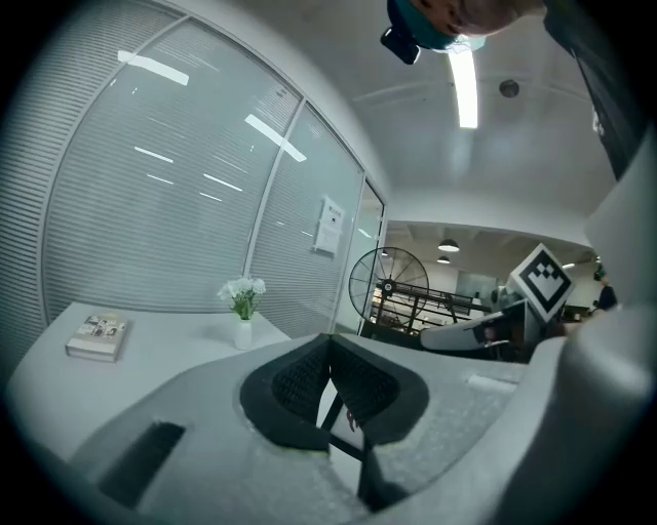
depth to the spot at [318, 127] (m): 1.11
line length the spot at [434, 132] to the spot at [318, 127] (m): 1.71
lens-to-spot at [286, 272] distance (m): 1.11
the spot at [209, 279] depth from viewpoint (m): 0.70
